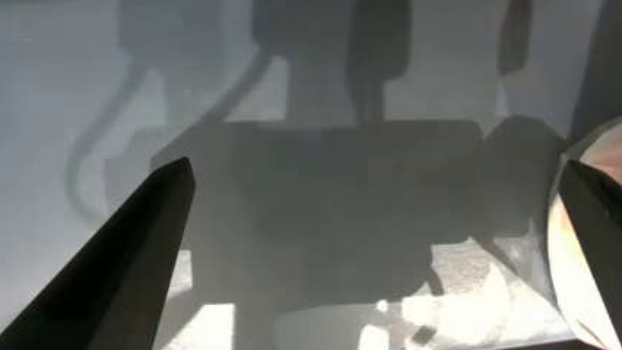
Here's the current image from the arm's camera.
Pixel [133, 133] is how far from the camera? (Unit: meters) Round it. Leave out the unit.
0.15
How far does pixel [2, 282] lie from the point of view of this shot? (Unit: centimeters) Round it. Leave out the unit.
15
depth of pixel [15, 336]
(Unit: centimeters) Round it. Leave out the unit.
8
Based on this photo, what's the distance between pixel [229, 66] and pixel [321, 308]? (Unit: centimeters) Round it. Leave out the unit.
8
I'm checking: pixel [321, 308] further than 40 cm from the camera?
no
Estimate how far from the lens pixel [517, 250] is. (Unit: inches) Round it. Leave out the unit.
6
